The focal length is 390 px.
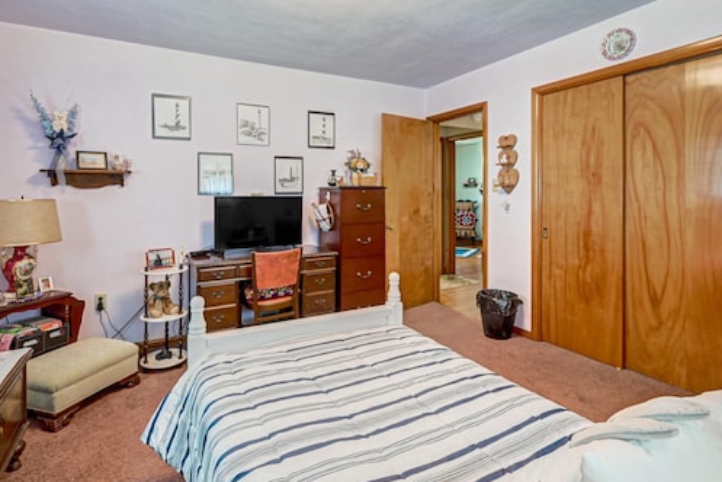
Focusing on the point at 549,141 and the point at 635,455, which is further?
the point at 549,141

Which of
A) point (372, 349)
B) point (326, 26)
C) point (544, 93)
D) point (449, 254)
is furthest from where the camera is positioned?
point (449, 254)

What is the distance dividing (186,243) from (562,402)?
3135 millimetres

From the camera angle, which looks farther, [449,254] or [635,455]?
[449,254]

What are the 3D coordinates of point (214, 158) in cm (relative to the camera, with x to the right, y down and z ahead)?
(-135, -76, 349)

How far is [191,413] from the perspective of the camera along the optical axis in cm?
145

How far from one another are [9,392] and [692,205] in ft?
12.7

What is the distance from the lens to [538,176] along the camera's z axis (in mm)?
3414

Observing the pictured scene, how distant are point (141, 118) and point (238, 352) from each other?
2.47 metres

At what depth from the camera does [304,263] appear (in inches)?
140

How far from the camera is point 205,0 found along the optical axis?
7.79 ft

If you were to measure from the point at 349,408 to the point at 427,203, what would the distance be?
3.63m

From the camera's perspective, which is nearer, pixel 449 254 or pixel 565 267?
pixel 565 267

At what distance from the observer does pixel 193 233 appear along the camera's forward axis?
3469mm

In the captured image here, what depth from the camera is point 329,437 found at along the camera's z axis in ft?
3.70

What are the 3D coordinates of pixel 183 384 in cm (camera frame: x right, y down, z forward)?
(-72, 57, 159)

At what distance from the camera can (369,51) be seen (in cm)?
331

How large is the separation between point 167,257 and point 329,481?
2.68 m

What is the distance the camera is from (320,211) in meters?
3.85

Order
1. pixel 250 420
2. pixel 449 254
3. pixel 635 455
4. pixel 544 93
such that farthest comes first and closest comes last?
pixel 449 254 > pixel 544 93 > pixel 250 420 > pixel 635 455

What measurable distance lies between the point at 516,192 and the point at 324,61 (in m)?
2.18

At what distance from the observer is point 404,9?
253 cm

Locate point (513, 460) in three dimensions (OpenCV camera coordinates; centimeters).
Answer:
(40, 57, 106)
